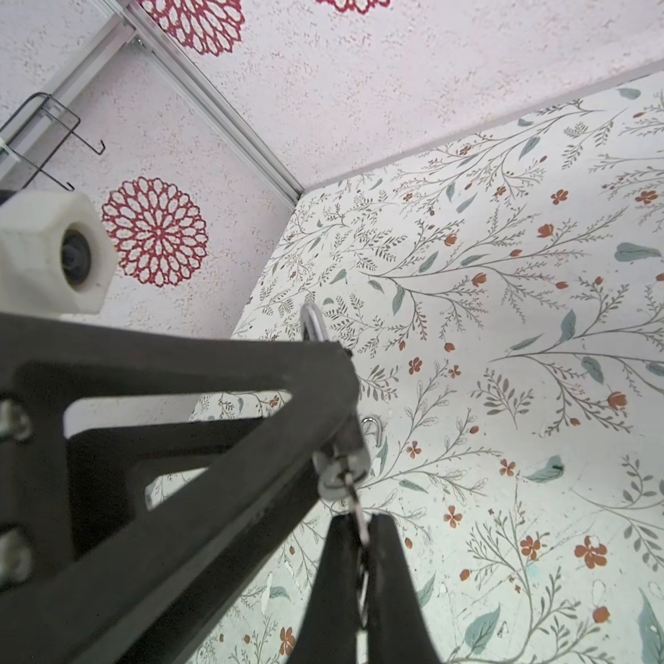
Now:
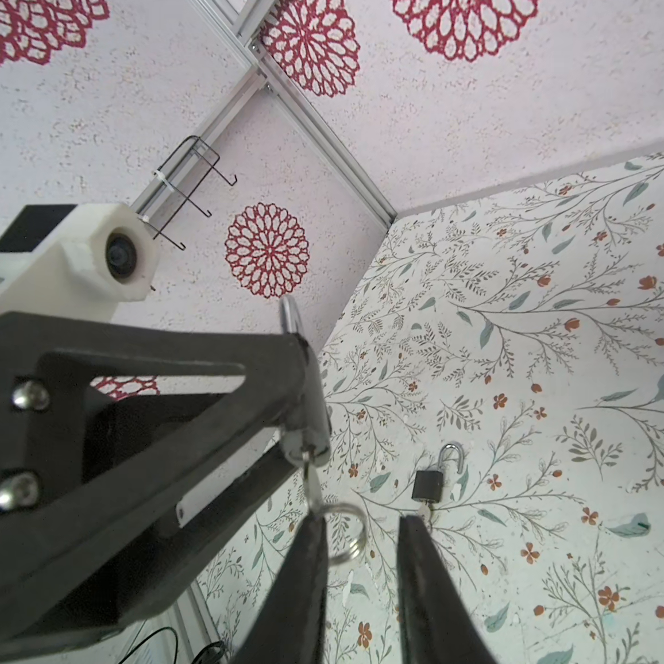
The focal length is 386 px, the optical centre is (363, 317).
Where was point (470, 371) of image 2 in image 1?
[384, 340]
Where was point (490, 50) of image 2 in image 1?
[381, 0]
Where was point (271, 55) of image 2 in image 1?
[139, 3]
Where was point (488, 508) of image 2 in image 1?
[409, 478]
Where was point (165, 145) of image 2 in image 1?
[3, 104]
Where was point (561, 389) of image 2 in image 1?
[473, 345]
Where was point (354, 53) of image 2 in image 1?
[236, 2]
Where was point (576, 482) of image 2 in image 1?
[492, 435]
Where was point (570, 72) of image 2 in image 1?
[461, 26]
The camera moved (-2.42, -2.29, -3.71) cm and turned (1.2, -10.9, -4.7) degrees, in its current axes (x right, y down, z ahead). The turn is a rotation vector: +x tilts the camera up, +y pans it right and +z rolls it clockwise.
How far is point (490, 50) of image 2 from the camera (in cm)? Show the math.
In image 1: (381, 0)
Lens distortion: small, but non-square pixels can throw off triangulation
Depth ≈ 50.8 cm
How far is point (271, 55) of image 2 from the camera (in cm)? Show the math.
In image 1: (139, 3)
Lens distortion: small, but non-square pixels can throw off triangulation
Depth ≈ 70.3 cm
